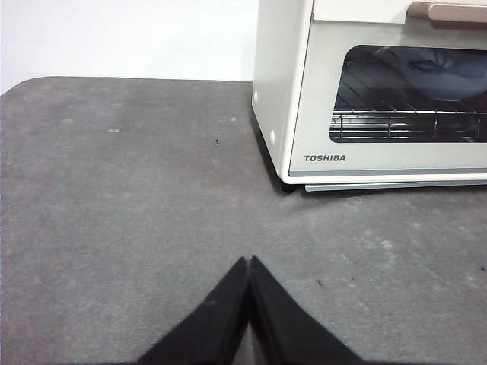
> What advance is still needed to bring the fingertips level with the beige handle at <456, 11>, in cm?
16.5 centimetres
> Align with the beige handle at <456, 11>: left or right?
Right
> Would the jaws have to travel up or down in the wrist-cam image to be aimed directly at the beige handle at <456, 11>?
Up
